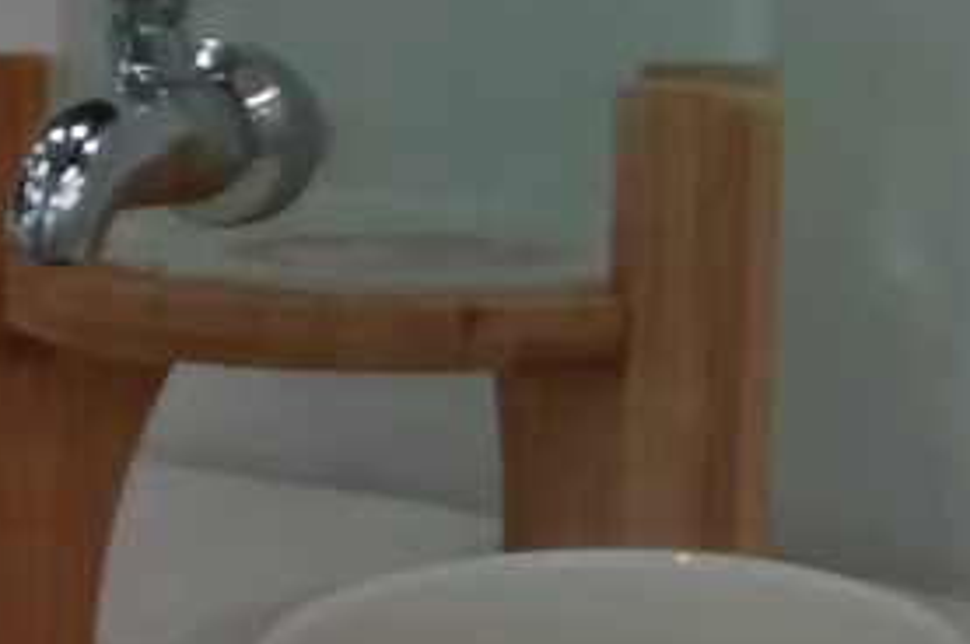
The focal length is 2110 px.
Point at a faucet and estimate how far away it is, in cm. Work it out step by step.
Location: (211, 124)
Opposite edges: (115, 42), (327, 133)
Size in the image = sqrt((327 - 115)^2 + (133 - 42)^2) = 231 px
True size ≈ 4.2 cm
Distance = focal length * true size / size in the image = 2110 * 4.2 / 231 = 38.4 cm
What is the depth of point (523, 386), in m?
0.407
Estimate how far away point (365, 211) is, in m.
0.388
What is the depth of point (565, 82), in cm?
39.4
